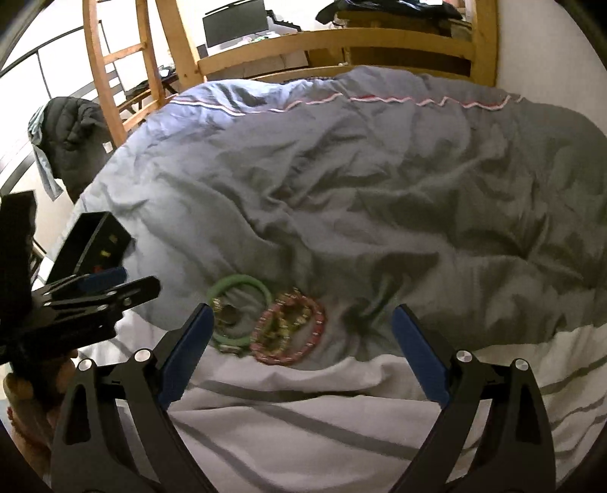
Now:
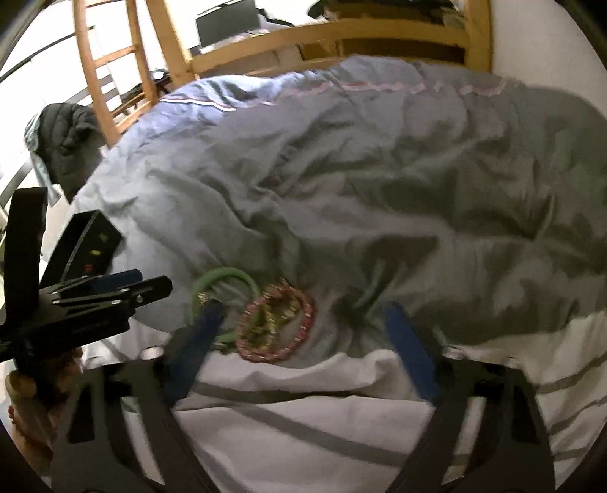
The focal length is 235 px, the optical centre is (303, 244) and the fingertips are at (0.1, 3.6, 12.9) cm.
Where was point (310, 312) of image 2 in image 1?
[321, 319]
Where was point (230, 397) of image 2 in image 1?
[249, 396]
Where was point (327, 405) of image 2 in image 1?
[338, 404]
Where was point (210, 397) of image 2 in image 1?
[230, 397]
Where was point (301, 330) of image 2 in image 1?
[313, 335]
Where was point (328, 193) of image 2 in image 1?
[339, 207]
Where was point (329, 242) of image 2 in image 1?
[340, 256]
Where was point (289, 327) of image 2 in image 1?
[301, 333]
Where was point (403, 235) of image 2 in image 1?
[407, 251]
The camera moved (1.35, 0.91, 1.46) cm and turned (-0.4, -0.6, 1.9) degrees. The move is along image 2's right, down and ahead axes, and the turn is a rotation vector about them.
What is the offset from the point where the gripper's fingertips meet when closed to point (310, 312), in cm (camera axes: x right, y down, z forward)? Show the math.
Same point in image 1: (321, 319)
Lens distortion: small
With the camera's turn undone = (321, 319) rotated by (0.4, 0.6, -1.9) degrees = (326, 317)
Parallax in x = 326 - 310 = 16 px
Pixels from centre = 326 - 303 = 23 px
Depth = (focal length * move right - pixels from centre * move ahead) / parallax = (235 * 1.35 - 23 * 1.46) / 16 = (317.25 - 33.58) / 16 = 283.67 / 16 = 17.7 cm
Right of the camera = (x - centre x) * depth / focal length = (310 - 303) * 17.7 / 235 = 0.5 cm
Down from the camera = (y - centre y) * depth / focal length = (312 - 244) * 17.7 / 235 = 5.1 cm
Offset = (right, down, depth) - fingertips = (0.5, 5.1, 17.7) - (0.1, 3.6, 12.9) = (0.4, 1.5, 4.8) cm
Would closing now pinch that exact spot? no
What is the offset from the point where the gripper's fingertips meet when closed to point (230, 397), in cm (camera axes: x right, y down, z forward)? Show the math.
Same point in image 1: (249, 396)
Lens distortion: too large to triangulate
Estimated depth ~ 12.0 cm
Right of the camera ~ -4.6 cm
Down from the camera ~ 9.6 cm
Offset = (right, down, depth) - fingertips = (-4.6, 9.6, 12.0) - (0.1, 3.6, 12.9) = (-4.7, 6.0, -0.9) cm
Would closing now pinch that exact spot? no
